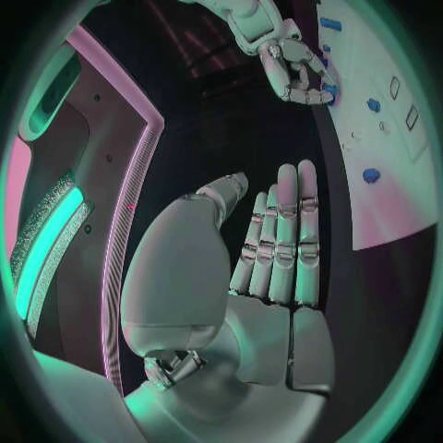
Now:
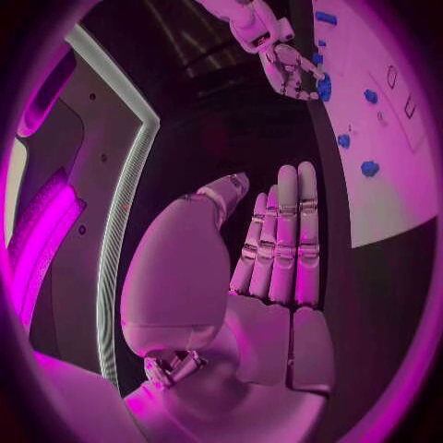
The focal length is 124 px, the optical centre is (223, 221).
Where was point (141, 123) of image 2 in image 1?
[146, 123]
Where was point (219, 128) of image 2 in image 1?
[223, 129]
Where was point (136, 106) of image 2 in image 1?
[140, 107]
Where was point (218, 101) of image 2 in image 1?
[222, 102]
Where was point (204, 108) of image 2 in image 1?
[208, 109]
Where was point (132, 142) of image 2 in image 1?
[137, 142]
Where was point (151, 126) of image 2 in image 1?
[156, 127]
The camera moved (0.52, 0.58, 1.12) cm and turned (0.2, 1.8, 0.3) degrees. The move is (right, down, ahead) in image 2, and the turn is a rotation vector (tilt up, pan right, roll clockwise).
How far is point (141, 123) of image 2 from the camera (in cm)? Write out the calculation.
Same point in image 1: (146, 123)
Lens distortion: too large to triangulate
Depth ≈ 150.4 cm
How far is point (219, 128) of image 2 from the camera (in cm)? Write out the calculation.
Same point in image 1: (223, 129)
Lens distortion: too large to triangulate
Depth ≈ 95.5 cm
